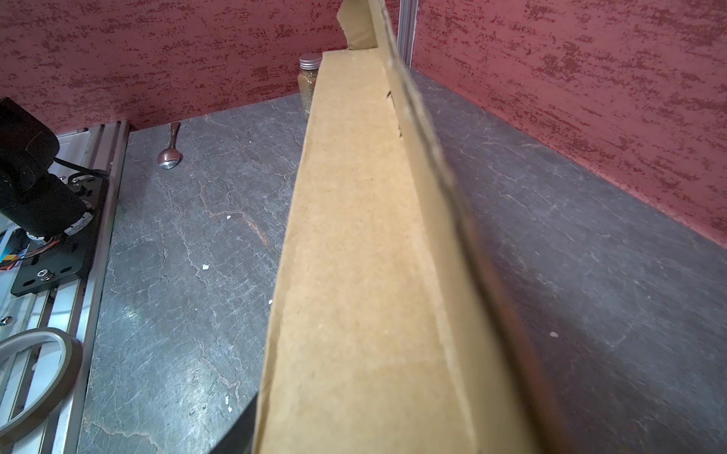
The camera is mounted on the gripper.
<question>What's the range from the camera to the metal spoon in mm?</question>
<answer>459</answer>
